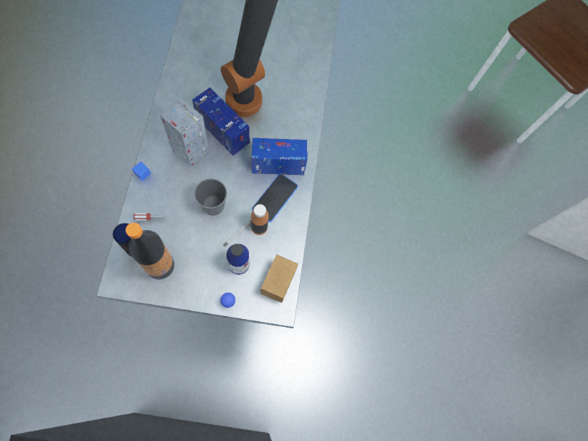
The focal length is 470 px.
Input: Checking: how far is the spot at pixel (320, 162) from my camera right now? [meters] Round it. Answer in a sentence.
Output: The camera is 2.3 metres from the spot at pixel (320, 162).
Input: Looking at this photo, what's the depth of the cube located at (141, 170)? [meters] Round it. Answer in a sentence.
Output: The depth is 1.3 metres.
Input: I'd like the distance from the camera to the bottle located at (238, 259). [meters] Round it. Tell me briefly.
Output: 1.2 metres from the camera.
Input: Please give distance of the box located at (279, 156) from the cup located at (211, 195). [meters] Round it. Answer in a sentence.
Output: I get 0.2 metres.
Input: Please report the distance between the lens and the cup located at (211, 195). [meters] Round it. Tell me briefly.
Output: About 1.3 metres.
Input: Compute the depth of the box located at (279, 156) in camera coordinates. [meters] Round it. Tell me briefly.
Output: Somewhere near 1.3 metres.
